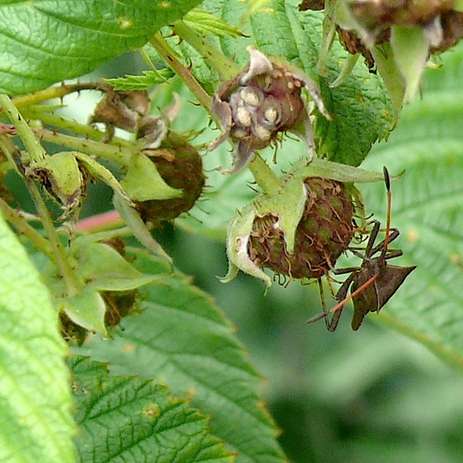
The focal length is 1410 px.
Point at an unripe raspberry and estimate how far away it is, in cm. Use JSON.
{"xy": [262, 105], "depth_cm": 14.8}
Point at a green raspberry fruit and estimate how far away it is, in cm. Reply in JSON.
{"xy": [309, 233], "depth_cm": 15.3}
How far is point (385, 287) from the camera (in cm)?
16.5
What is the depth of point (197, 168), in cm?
17.3
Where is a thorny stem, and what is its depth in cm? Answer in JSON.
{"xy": [226, 74], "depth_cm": 15.5}
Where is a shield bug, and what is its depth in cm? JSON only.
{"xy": [368, 276], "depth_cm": 16.3}
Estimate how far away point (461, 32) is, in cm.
13.3
